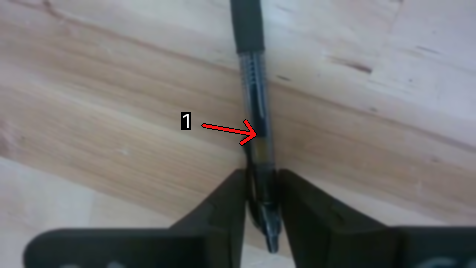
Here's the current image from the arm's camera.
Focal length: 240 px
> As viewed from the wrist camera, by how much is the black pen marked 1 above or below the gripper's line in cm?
2.4 cm up.
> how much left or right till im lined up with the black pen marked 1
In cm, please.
0.5 cm to the left.
